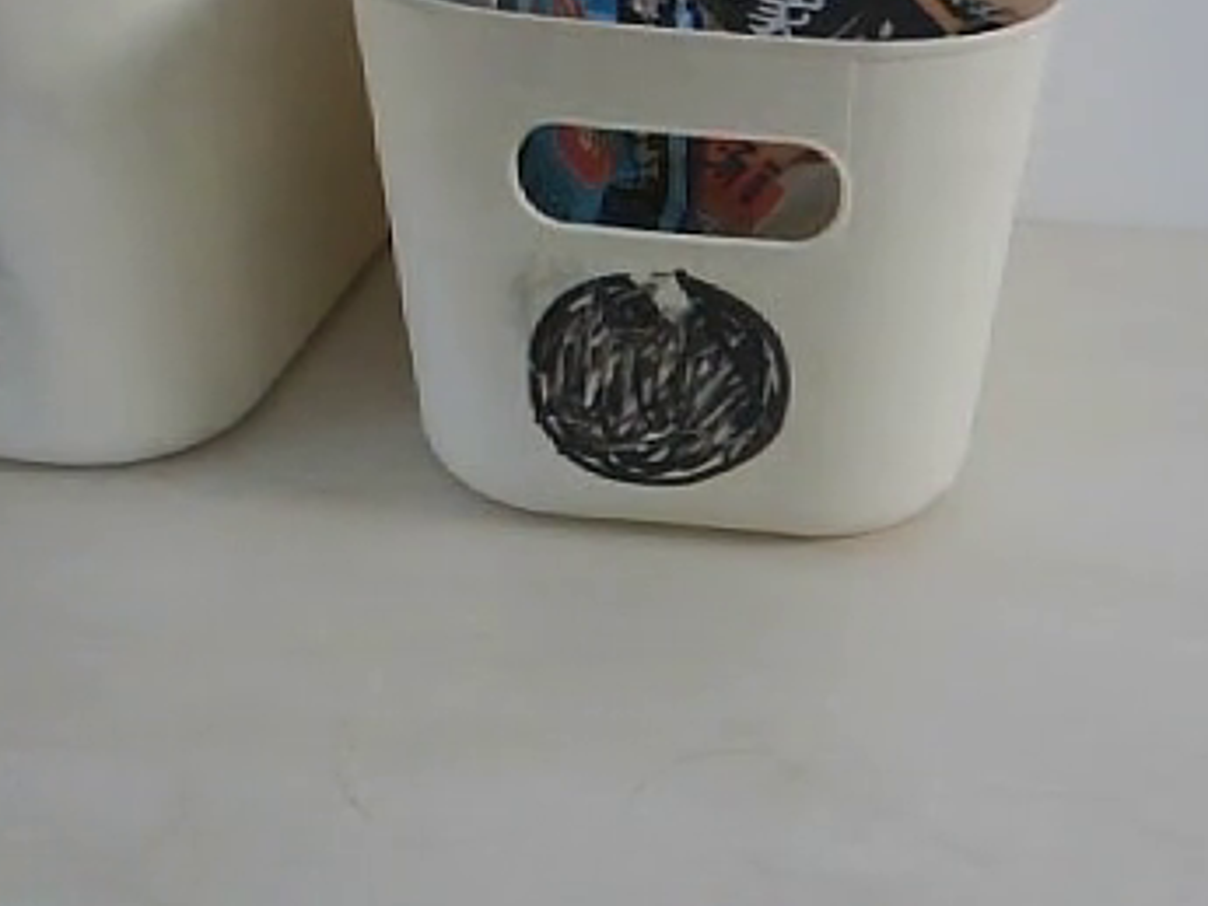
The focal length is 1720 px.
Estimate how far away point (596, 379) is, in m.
0.44
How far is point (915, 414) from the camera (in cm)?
45.6
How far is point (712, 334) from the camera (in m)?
0.43
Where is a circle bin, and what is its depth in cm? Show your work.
Pixel: (845, 341)
Endpoints: (386, 176), (1020, 176)
Apparent size = 1020 - 386 = 634 px
True size ≈ 15.6 cm
Distance = focal length × true size / apparent size = 1720 × 15.6 / 634 = 42.3 cm
